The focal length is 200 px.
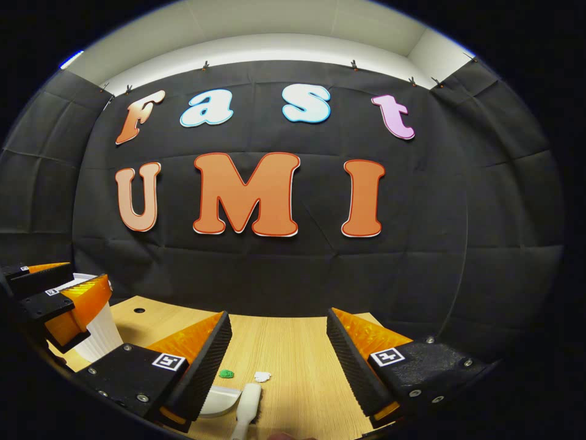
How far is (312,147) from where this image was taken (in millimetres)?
655

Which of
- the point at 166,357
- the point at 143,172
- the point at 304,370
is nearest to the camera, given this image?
the point at 166,357

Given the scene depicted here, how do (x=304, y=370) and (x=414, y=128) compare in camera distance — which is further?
(x=414, y=128)

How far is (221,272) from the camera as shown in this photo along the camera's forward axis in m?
0.647

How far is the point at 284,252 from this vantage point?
0.646 metres

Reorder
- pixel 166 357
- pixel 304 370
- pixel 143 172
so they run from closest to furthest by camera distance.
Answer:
1. pixel 166 357
2. pixel 304 370
3. pixel 143 172

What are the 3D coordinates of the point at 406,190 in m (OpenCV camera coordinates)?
(0.436, -0.126, 0.652)

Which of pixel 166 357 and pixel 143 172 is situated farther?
pixel 143 172

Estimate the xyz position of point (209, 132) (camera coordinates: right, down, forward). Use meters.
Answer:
(-0.314, -0.392, 0.642)

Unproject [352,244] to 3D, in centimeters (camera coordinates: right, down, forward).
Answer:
(20.6, 9.5, 64.6)

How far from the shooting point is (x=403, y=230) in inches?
25.50

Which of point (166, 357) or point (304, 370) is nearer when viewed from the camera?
point (166, 357)

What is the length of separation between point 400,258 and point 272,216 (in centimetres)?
50.8

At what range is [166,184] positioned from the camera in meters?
0.632

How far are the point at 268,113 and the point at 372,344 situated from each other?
801mm

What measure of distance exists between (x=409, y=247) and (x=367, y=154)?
0.422 meters

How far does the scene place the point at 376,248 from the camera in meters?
0.647

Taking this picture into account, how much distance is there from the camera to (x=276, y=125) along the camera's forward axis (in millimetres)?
653

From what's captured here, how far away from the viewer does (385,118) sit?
671 millimetres

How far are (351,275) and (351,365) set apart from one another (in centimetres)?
61.8

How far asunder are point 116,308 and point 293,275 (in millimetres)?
793

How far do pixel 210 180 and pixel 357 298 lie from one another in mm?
727

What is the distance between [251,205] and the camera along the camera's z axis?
63.5 cm
